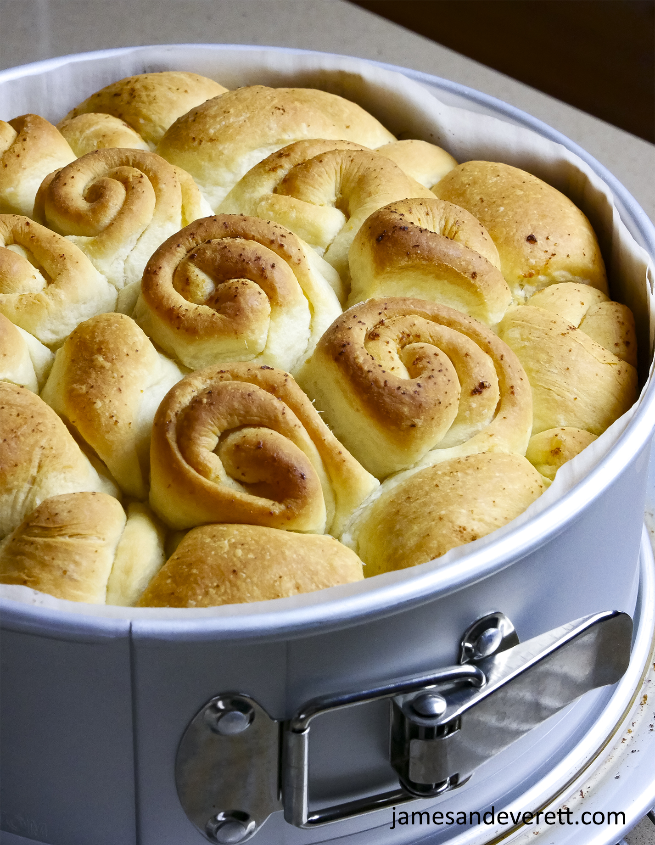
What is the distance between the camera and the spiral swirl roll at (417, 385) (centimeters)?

It's roughly 39 centimeters from the lens.

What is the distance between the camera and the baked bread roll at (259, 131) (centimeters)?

It's roughly 48 centimeters from the lens.

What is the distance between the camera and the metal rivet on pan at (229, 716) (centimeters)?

It's roughly 34 centimeters from the lens.

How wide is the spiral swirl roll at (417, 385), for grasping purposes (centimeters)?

I'd estimate 6 centimeters.

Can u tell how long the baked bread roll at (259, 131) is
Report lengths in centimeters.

It measures roughly 7 centimeters.

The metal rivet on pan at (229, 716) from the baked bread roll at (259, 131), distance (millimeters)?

Just about 215 millimeters.

